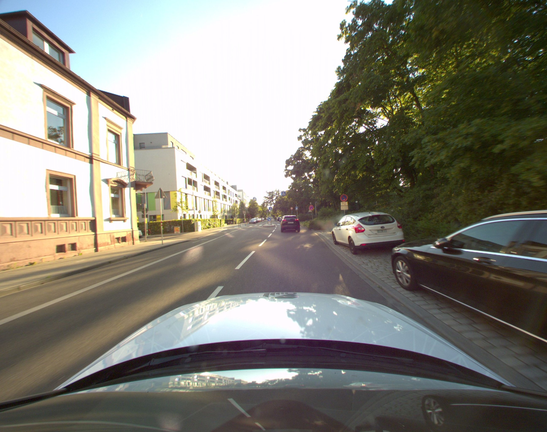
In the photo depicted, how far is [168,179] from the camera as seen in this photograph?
3385 centimetres

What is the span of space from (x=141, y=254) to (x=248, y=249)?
19.1 feet

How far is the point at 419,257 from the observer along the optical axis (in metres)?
3.49

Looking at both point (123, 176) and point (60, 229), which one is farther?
point (123, 176)

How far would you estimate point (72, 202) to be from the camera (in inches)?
417

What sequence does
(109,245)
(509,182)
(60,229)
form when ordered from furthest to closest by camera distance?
1. (109,245)
2. (60,229)
3. (509,182)

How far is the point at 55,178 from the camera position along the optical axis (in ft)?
32.5

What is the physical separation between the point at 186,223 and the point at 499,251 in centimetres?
3119

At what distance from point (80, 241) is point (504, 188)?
16.8 metres

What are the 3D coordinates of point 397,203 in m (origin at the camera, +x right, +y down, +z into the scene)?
(5.41, -0.48, 9.24)

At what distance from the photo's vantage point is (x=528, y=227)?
6.94 feet

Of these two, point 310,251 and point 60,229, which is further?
point 60,229

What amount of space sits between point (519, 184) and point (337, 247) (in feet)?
19.1

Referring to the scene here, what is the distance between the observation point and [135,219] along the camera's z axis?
15066 mm

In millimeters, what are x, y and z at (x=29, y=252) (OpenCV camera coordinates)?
(-10219, 1527, 8432)

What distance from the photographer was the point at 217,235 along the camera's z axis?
19.6 m

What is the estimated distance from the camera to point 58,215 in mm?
9934

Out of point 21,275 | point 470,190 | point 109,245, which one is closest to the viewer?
point 470,190

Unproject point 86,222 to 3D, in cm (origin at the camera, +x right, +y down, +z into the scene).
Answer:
(-1048, 43, 1125)

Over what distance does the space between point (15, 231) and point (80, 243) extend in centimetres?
270

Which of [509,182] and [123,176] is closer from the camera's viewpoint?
[509,182]

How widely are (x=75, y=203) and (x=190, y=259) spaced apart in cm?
801

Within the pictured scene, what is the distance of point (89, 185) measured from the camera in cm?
1158
